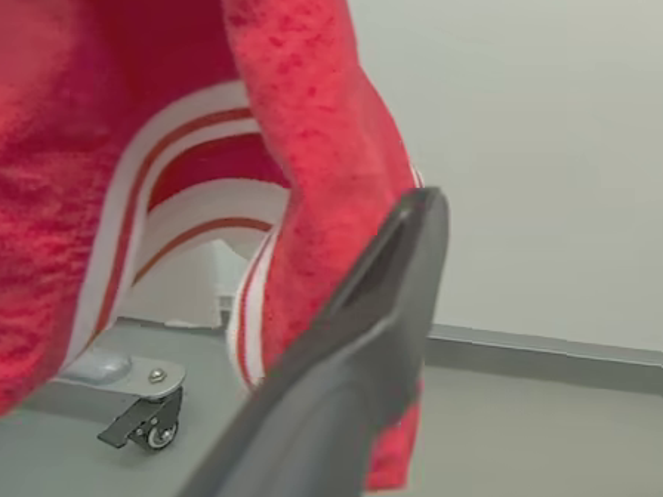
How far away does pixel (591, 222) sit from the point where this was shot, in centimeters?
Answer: 66.1 cm.
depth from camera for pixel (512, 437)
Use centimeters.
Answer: 75.4 cm.
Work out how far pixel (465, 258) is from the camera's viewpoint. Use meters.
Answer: 0.738 m.
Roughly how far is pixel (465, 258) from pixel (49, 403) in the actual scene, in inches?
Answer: 18.1 in.
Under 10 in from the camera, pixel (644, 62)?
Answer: No.
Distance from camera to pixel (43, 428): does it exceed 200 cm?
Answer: No.
